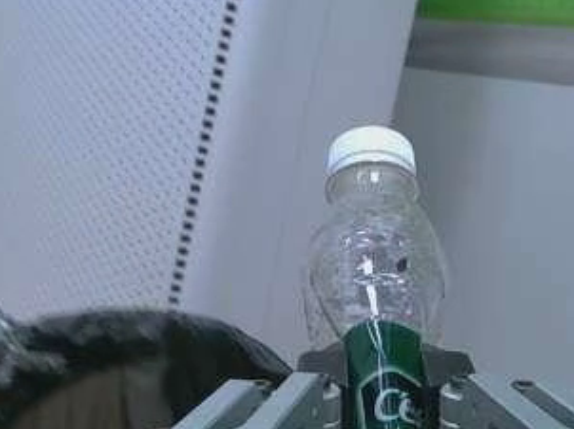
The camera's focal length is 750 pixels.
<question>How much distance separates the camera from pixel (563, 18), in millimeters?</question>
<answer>Roughly 1068 mm from the viewpoint.</answer>
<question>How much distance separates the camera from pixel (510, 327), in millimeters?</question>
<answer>Roughly 1110 mm from the viewpoint.</answer>
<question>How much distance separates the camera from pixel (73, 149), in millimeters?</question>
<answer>Roughly 976 mm from the viewpoint.</answer>
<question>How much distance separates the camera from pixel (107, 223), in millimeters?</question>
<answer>Roughly 909 mm from the viewpoint.</answer>
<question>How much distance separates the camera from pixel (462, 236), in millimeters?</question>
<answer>Roughly 1178 mm from the viewpoint.</answer>
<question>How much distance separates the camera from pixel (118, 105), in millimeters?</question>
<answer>Roughly 906 mm from the viewpoint.</answer>
